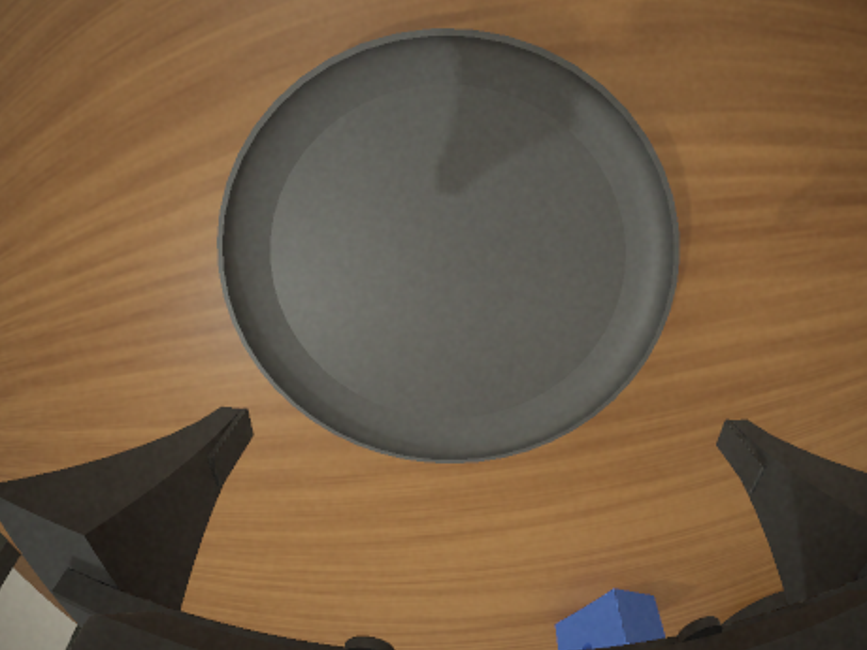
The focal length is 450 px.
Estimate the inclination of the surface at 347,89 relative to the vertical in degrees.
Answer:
Approx. 67 degrees
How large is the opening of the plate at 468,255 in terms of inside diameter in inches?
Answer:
Approx. 6.2 inches
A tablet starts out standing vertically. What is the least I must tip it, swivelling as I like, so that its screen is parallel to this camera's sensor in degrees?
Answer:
Approx. 61 degrees
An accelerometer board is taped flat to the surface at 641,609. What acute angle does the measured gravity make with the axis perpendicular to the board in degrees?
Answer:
Approx. 90 degrees
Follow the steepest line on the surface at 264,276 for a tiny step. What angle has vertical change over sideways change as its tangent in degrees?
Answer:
Approx. 17 degrees
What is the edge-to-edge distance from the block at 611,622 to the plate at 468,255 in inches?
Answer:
Approx. 7.2 inches
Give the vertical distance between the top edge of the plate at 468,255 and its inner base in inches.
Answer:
Approx. 0.4 inches
